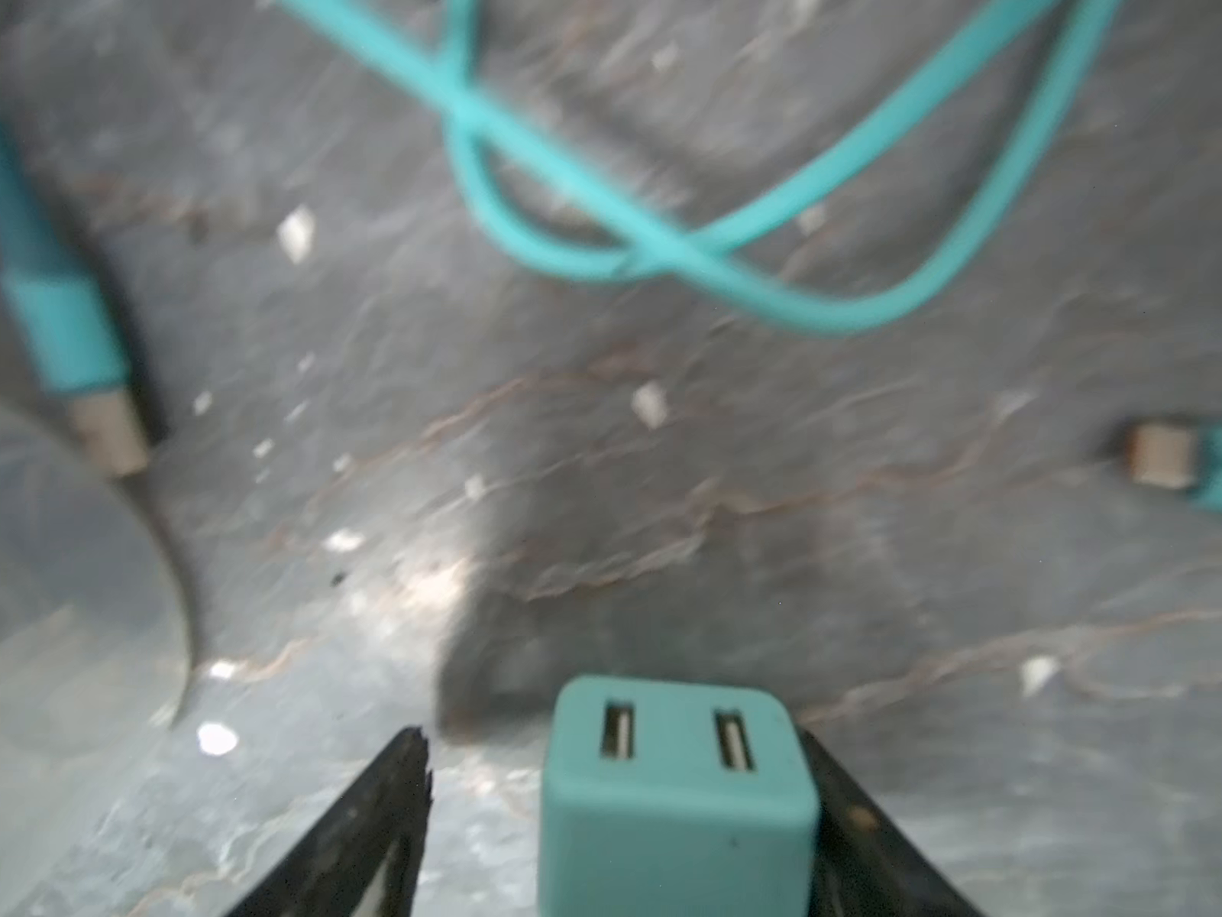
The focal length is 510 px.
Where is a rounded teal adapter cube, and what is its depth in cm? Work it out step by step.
Pixel: (679, 807)
Edges: (542, 795), (819, 808)
Size in the image = sqrt((819 - 542)**2 + (808 - 795)**2) = 277 px
Actual size ~ 3.7 cm
Depth = focal length * actual size / size in the image = 510 * 3.7 / 277 = 6.8 cm
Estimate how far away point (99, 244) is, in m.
0.081
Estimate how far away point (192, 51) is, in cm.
7.2
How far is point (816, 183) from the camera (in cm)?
6.6
